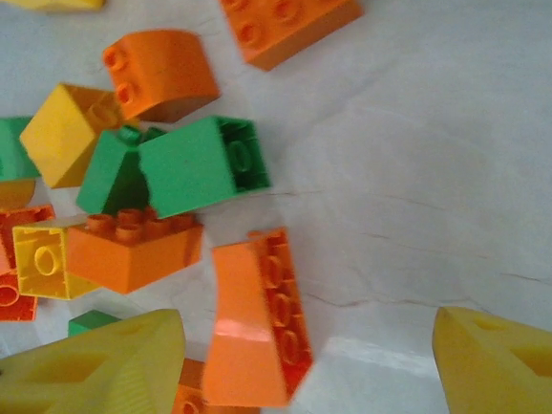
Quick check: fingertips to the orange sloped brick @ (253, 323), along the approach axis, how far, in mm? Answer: ~34 millimetres
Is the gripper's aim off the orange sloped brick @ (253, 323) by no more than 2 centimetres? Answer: no
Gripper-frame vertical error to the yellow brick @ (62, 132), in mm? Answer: up by 21 millimetres
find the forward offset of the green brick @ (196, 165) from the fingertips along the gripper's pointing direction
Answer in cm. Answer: ~6.3 centimetres
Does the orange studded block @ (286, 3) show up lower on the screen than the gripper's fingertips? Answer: no
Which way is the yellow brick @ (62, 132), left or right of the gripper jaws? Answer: left
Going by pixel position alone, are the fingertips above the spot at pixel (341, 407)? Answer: yes
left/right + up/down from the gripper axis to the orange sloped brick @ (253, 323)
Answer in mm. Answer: left by 19 millimetres and down by 35 millimetres
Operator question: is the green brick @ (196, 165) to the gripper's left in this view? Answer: yes
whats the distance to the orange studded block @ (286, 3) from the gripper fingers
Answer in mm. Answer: ~110 millimetres
